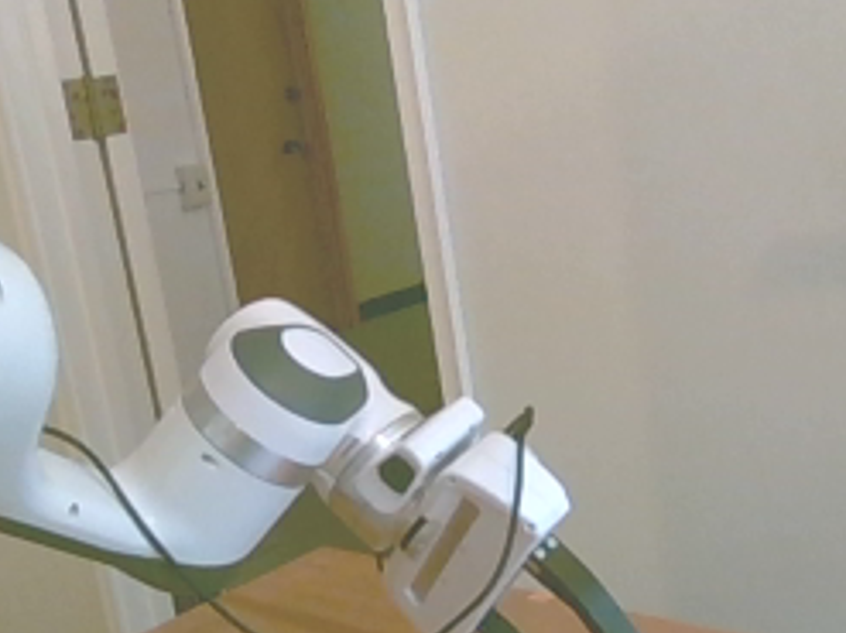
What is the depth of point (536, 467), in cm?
82.8
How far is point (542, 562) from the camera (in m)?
0.83
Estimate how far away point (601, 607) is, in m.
0.84
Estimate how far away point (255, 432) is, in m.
0.79
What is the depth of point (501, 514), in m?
0.82
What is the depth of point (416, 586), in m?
0.94
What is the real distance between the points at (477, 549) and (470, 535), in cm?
1.0
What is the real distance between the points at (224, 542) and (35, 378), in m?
0.21
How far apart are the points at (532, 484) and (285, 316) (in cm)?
21.0
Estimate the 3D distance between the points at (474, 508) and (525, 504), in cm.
4.6
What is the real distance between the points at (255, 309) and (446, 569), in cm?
21.3
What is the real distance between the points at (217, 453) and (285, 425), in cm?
4.4
